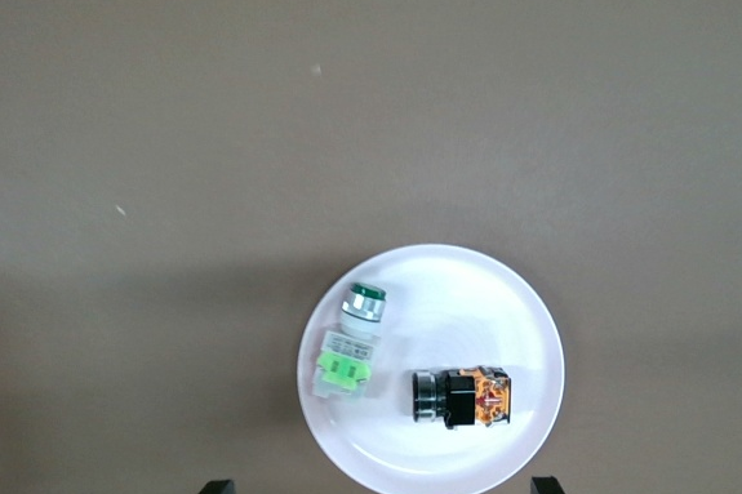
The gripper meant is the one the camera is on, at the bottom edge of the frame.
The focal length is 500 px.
Operator: Along the approach direction, how far must the gripper still advance to reach the plate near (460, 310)?
A: 104 millimetres B: 197 millimetres
Robot: B: 197 millimetres
Operator: For the tool to point directly at the plate, does it move up or down in the camera picture?
A: up B: down
Robot: A: up
Operator: left/right distance from the fingertips to the plate
A: 44 millimetres right B: 44 millimetres left
Robot: A: 44 millimetres right
